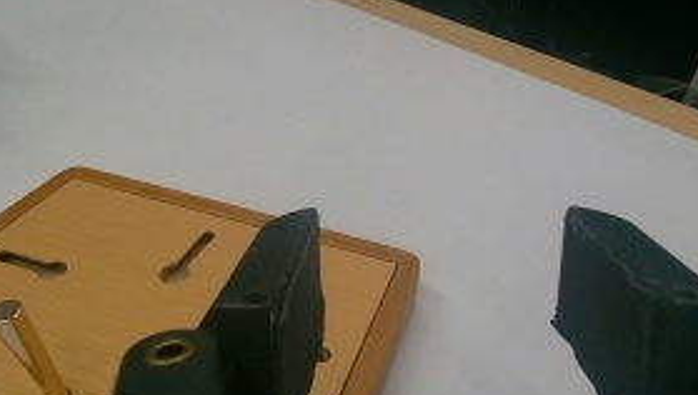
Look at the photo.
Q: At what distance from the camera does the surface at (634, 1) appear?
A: 160.2 centimetres
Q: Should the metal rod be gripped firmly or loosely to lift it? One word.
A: Firmly
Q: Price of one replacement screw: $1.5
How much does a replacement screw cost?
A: A replacement screw costs $1.5.
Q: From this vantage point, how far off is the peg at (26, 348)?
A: 15.3 centimetres
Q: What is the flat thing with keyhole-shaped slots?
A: It is a wooden board with a raised, darker rim.
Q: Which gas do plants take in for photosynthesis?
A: Plants take in carbon dioxide for photosynthesis.
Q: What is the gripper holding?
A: The gripper isn't holding anything; its jaws are open.
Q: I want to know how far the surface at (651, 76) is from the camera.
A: 167.3 centimetres
